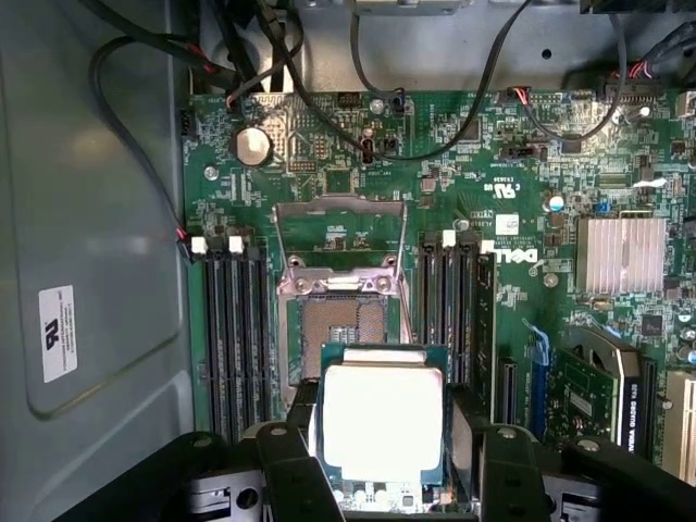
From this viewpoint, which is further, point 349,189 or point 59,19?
point 349,189

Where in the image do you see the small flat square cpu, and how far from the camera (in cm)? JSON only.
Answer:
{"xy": [383, 418], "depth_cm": 13.5}

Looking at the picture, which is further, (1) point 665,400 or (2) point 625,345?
(1) point 665,400

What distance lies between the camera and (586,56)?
0.249m

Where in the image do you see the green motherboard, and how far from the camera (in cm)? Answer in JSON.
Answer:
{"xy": [522, 185], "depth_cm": 24.3}

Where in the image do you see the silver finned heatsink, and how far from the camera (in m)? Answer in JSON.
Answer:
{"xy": [620, 255], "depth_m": 0.233}

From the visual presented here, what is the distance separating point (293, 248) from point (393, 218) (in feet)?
0.197

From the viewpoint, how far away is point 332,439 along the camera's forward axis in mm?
136

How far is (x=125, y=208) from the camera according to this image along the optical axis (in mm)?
186

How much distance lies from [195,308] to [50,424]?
0.115 m

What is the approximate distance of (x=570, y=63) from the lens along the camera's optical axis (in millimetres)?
249

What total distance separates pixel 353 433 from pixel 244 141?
169 millimetres

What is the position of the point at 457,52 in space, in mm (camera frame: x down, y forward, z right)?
(-125, 249, 64)

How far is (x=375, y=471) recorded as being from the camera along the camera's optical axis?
0.135 meters

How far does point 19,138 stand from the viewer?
12.6 cm

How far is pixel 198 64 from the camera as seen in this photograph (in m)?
0.196

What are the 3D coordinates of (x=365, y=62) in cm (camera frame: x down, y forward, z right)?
(-11.9, 25.0, 1.1)

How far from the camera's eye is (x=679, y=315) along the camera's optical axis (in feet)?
0.817

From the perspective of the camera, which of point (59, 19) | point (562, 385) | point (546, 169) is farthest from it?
point (546, 169)

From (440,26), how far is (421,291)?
15.5cm

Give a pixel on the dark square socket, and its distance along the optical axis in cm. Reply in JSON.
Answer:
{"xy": [338, 324], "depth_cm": 24.8}
